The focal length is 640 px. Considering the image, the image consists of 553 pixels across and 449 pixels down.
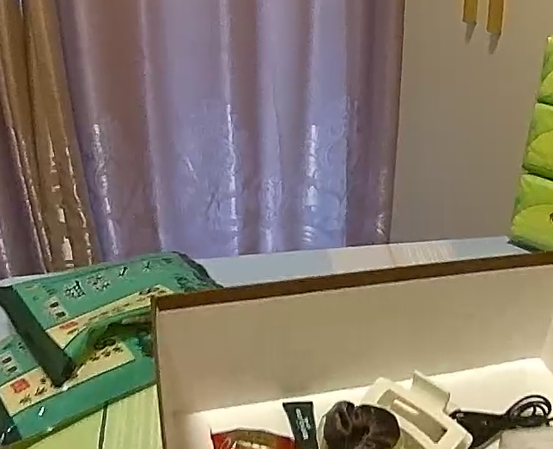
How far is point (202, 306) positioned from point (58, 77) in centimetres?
89.1

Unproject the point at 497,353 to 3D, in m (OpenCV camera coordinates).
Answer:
(0.160, 0.089, 0.438)

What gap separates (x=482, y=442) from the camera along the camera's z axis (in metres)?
0.356

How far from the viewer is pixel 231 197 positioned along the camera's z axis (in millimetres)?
1323

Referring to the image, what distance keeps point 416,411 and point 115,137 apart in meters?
0.987

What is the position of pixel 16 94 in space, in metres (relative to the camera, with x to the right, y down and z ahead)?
(-0.494, -0.267, 1.155)

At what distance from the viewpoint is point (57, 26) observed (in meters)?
1.089

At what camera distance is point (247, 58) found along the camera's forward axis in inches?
46.69

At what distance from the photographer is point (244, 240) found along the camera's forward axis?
1.376 metres

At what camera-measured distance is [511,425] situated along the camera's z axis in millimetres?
366

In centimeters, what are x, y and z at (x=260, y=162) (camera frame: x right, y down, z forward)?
(-3.2, -12.6, 130.0)

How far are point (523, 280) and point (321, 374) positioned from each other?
15.5cm

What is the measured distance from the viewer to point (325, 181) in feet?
4.408

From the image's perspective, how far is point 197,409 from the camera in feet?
1.356

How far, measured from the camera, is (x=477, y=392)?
16.31 inches
